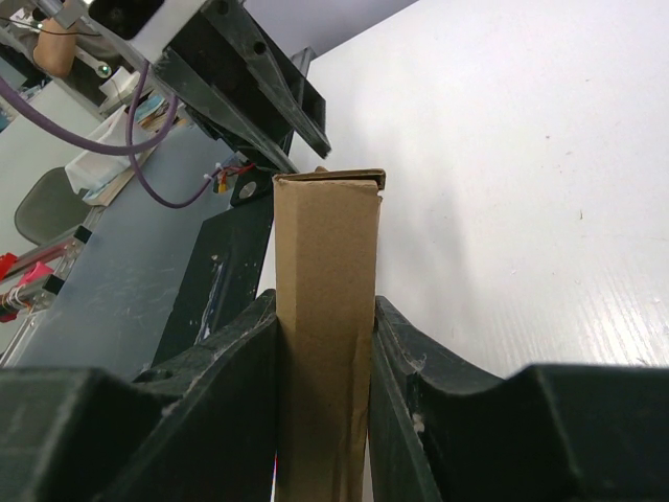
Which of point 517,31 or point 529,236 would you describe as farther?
point 517,31

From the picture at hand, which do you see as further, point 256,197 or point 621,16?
point 256,197

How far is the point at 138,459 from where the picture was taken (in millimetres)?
46

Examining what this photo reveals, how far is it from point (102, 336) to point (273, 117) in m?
0.432

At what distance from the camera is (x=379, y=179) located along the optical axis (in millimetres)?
117

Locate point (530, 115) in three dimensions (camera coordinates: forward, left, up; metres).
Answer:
(0.373, -0.182, 0.121)

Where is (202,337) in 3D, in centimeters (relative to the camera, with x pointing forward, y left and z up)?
(43.6, 13.8, -9.5)

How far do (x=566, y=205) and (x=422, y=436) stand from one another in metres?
0.292

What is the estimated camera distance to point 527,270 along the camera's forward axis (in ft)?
0.943

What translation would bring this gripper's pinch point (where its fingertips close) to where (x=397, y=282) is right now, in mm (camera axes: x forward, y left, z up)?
(193, -57, -10)

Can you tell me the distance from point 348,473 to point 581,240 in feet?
0.789

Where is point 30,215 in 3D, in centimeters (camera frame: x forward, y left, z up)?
(136.3, 101.1, 10.8)

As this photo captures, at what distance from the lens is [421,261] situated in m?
0.342

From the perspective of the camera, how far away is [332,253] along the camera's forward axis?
11.2 centimetres

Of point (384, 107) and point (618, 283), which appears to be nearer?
point (618, 283)

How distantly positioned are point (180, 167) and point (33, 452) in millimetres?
814

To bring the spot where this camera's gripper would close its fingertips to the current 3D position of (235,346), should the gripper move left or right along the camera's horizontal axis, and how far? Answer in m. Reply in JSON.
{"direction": "left", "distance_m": 0.018}

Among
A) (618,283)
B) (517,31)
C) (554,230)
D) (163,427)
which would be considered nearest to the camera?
(163,427)

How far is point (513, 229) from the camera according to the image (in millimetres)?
312

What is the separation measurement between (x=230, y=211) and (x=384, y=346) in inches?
19.43

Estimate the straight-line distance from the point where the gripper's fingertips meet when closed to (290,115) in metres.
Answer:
0.151

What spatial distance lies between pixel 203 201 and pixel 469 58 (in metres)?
0.422

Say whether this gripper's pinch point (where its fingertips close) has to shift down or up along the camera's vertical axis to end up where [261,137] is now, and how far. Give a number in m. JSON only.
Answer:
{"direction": "up", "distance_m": 0.091}

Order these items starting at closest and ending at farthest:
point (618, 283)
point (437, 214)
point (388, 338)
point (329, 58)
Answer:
point (388, 338) → point (618, 283) → point (437, 214) → point (329, 58)

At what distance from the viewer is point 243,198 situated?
555 mm

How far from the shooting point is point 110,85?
1.418m

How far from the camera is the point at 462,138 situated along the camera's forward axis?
404 millimetres
